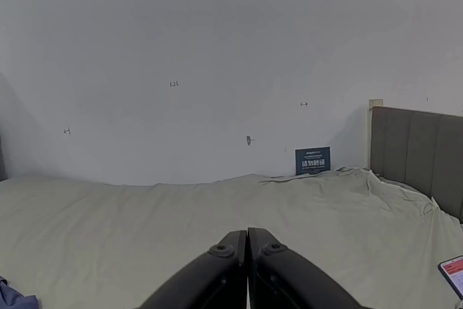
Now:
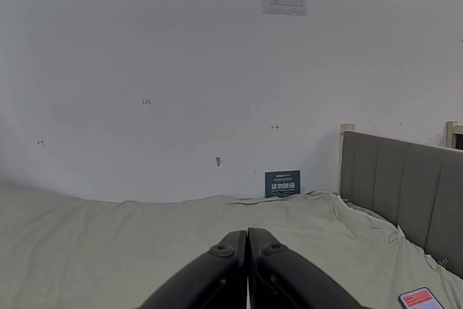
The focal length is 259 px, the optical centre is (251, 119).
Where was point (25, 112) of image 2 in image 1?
[49, 102]
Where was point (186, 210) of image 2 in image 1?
[219, 190]
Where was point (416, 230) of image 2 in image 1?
[450, 200]
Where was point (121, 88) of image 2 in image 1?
[148, 71]
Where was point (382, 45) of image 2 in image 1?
[406, 21]
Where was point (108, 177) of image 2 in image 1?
[137, 161]
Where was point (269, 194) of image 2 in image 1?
[300, 171]
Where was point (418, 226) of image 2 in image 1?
[452, 197]
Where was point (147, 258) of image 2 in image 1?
[185, 238]
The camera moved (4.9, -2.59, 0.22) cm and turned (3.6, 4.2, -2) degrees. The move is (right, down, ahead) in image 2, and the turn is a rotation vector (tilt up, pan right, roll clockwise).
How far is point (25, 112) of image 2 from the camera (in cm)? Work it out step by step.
Match in image 1: (49, 102)
Lens distortion: too large to triangulate
Depth by eye ≈ 107.1 cm
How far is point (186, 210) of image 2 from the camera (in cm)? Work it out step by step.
Match in image 1: (219, 190)
Lens distortion: too large to triangulate
Depth by eye ≈ 100.3 cm
